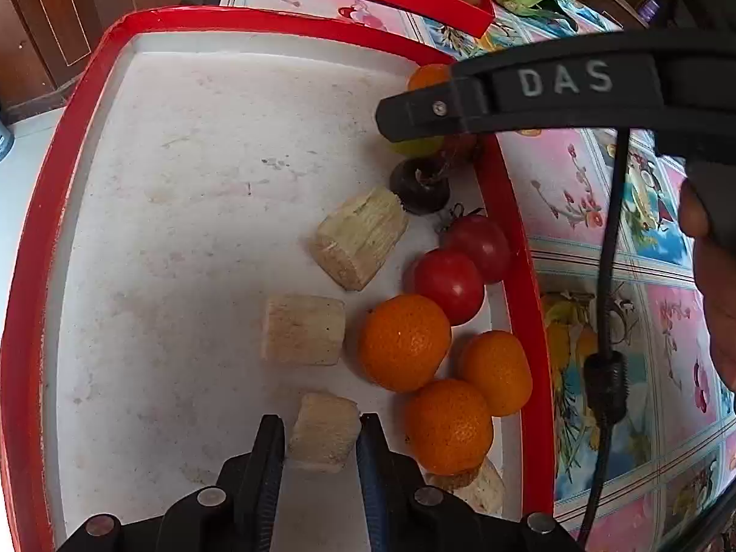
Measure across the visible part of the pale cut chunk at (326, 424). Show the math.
Actual size ≈ 2.5 cm
Endpoints: (310, 471), (336, 396)
Size in pixels = √((336 - 310)² + (471 - 396)²) = 79 px
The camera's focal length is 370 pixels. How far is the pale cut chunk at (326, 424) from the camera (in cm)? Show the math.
Depth = focal length × actual size / size in pixels = 370 × 2.5 / 79 = 11.7 cm
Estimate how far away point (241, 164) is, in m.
0.154
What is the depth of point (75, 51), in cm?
83.2
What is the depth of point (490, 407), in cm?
13.2
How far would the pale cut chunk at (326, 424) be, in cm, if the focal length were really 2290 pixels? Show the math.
Depth = focal length × actual size / size in pixels = 2290 × 2.5 / 79 = 72.5 cm
